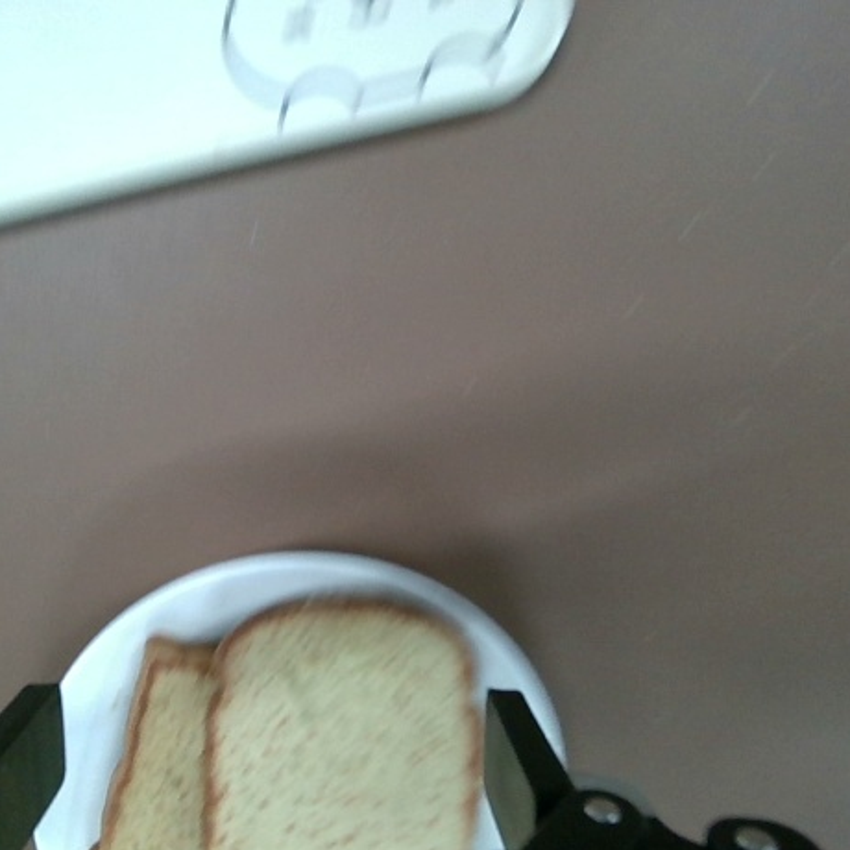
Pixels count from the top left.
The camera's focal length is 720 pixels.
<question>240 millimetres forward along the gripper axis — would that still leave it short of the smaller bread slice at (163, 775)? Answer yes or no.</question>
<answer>no</answer>
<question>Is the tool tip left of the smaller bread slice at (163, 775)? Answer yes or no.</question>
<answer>no</answer>
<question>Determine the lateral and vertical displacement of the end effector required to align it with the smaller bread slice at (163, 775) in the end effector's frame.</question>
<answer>55 millimetres to the left; 87 millimetres down</answer>
